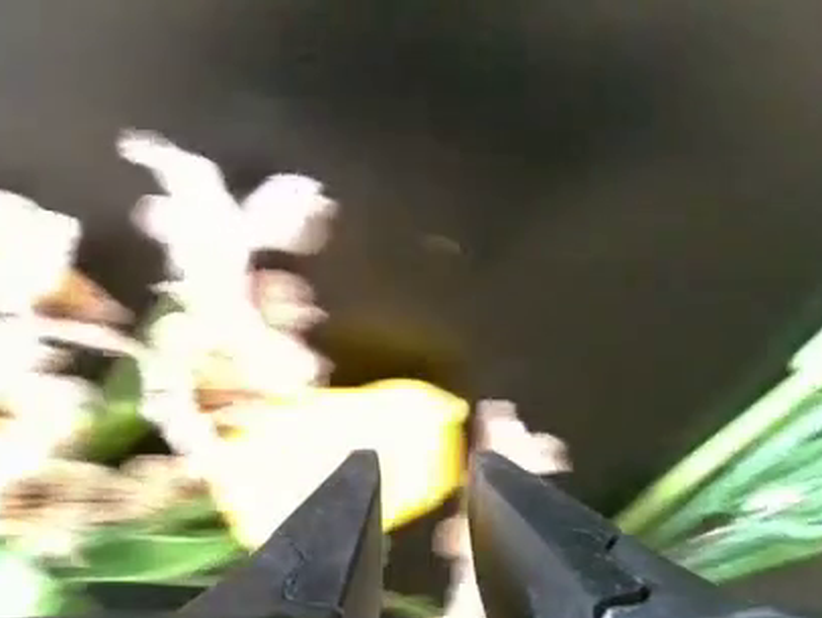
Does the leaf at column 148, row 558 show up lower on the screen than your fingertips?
Yes.
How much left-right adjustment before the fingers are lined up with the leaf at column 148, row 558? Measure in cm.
Left: 5.9 centimeters.
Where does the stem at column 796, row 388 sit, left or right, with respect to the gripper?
Right.
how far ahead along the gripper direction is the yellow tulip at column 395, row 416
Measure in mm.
Approx. 26 millimeters.
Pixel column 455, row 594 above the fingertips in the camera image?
No.
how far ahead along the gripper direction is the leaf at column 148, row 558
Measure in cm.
Approx. 2.2 centimeters.
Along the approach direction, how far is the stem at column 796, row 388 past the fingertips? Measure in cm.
Approx. 3.6 centimeters.
